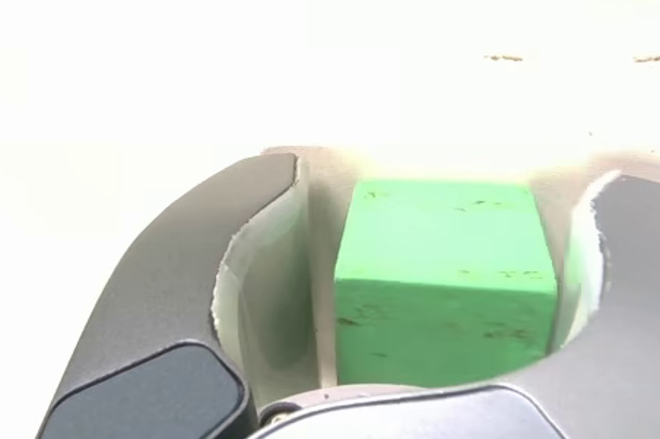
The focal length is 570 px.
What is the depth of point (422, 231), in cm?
11.0
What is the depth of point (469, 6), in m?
0.111
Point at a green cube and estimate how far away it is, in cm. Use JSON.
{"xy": [444, 267], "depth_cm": 10.1}
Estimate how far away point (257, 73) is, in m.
0.128
